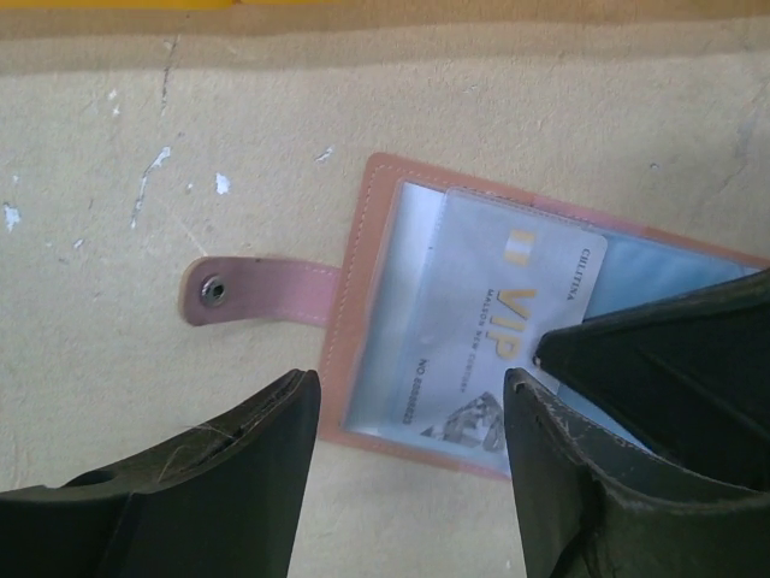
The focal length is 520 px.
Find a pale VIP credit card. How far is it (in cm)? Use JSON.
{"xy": [515, 258], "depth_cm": 18.7}
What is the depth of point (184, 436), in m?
0.092
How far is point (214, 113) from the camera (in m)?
0.174
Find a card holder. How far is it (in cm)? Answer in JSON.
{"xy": [458, 235], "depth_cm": 18.4}
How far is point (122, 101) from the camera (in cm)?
17.1
